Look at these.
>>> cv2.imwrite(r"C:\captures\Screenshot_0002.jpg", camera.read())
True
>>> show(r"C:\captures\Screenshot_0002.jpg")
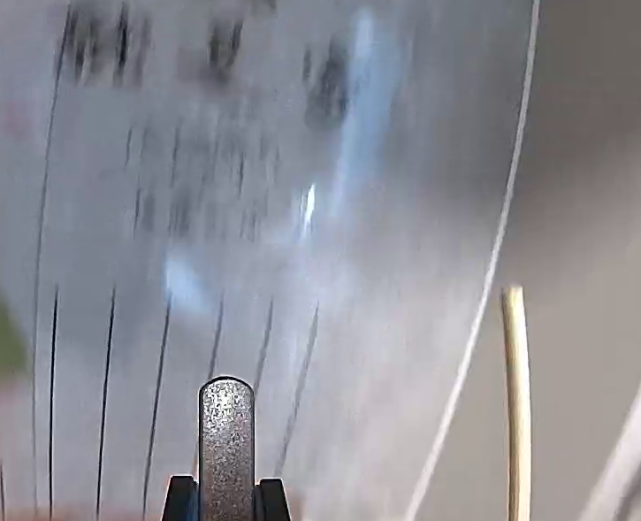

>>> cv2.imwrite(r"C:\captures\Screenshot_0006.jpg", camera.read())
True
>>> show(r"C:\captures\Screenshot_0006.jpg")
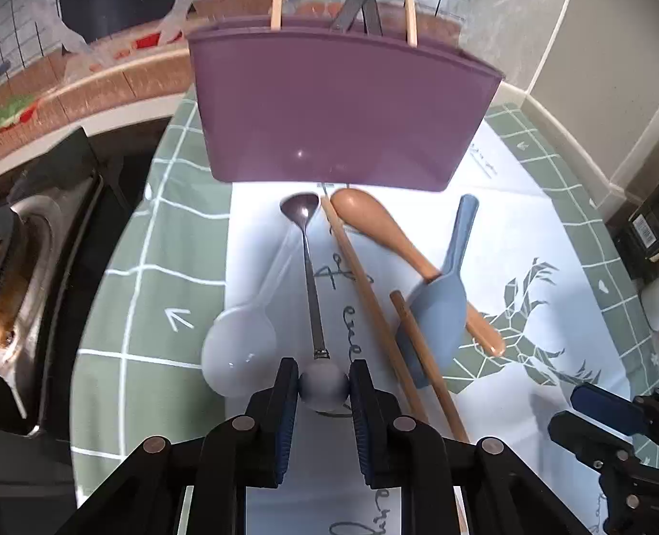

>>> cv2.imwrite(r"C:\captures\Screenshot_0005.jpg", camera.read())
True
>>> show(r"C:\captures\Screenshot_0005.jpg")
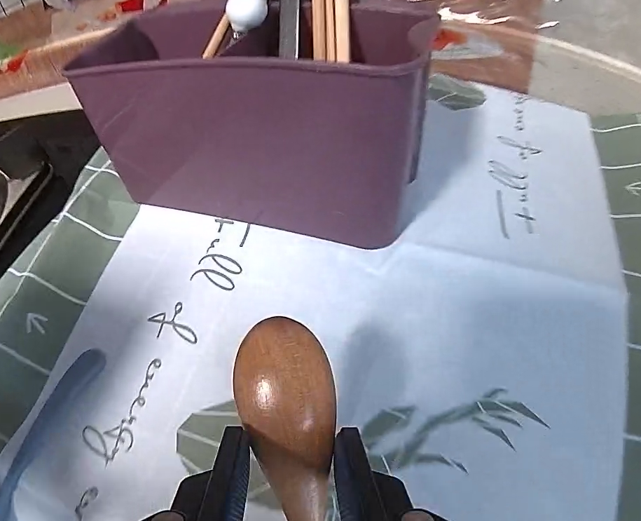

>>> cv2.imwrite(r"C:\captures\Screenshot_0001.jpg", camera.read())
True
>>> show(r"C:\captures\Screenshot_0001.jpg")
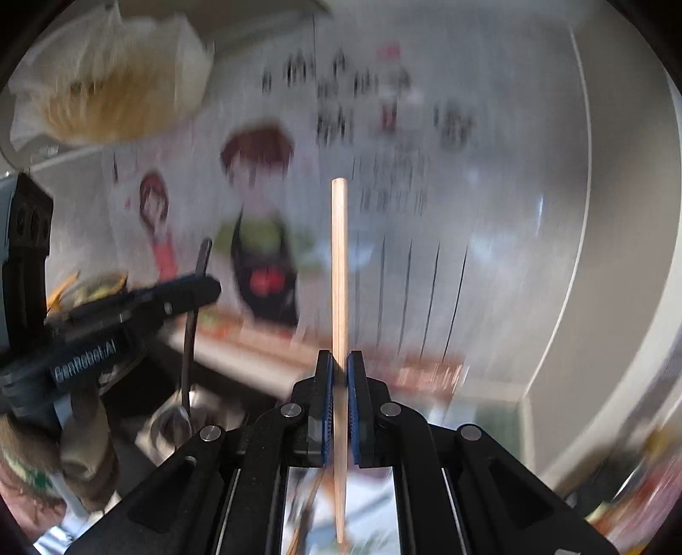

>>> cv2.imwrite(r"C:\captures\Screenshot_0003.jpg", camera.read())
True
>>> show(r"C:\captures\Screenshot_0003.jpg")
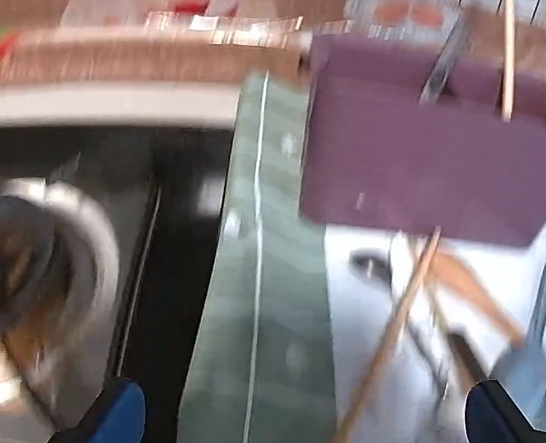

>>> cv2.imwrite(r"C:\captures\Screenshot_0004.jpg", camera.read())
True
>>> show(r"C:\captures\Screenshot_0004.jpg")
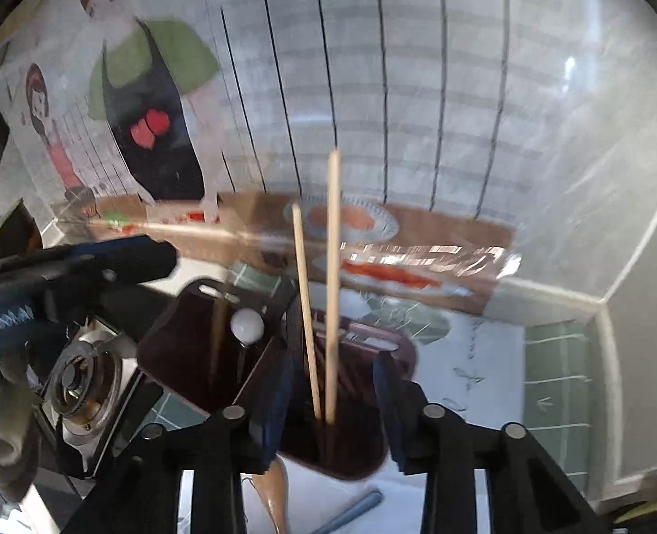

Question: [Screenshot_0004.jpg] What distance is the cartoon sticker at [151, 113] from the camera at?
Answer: 23.5 centimetres

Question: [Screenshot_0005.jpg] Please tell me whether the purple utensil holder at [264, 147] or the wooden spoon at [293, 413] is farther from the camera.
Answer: The purple utensil holder

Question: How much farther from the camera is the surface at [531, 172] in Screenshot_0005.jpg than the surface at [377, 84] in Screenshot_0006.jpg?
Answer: 11.9 centimetres

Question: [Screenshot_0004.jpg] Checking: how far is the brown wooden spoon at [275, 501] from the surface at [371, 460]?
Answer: 13.1 centimetres

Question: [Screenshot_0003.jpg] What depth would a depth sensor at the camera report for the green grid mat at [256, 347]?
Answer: 22.2 centimetres

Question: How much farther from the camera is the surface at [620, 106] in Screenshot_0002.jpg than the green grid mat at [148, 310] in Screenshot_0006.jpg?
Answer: 27.6 centimetres

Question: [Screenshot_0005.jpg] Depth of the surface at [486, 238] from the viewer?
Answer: 22.7 centimetres

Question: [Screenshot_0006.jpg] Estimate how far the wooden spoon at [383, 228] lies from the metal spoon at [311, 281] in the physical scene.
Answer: 5.7 centimetres

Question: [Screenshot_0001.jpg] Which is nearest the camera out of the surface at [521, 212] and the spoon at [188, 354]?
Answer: The spoon at [188, 354]

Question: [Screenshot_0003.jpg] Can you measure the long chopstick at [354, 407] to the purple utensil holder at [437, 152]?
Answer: 15.0 centimetres

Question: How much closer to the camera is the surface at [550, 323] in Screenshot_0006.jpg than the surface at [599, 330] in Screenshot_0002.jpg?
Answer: 23.7 centimetres

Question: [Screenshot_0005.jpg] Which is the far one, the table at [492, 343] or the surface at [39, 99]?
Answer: The surface at [39, 99]

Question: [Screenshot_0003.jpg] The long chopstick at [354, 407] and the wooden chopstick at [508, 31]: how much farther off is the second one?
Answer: 6.6 centimetres

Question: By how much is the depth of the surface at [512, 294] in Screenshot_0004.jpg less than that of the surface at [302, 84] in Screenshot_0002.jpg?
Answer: 14.6 centimetres

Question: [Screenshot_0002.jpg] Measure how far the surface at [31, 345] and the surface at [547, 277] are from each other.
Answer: 42.4 centimetres

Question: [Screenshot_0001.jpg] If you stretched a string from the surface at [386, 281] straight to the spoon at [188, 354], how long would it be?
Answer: 30.1 centimetres

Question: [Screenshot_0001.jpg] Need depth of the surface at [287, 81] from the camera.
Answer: 30.9 centimetres

